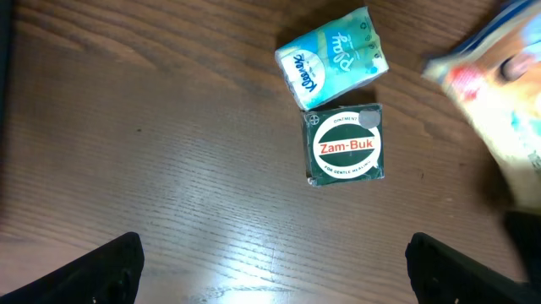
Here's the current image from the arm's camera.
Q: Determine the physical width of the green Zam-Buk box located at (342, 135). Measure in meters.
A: ~0.063 meters
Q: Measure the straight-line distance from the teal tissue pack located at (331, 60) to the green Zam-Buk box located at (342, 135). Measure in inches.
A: ~2.3 inches
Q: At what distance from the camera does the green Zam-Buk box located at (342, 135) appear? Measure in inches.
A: ~8.8 inches
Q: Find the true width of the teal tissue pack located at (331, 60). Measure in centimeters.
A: ~5.0 centimeters
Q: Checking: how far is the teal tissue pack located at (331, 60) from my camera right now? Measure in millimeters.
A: ~202 millimeters
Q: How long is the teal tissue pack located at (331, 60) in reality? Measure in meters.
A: ~0.075 meters
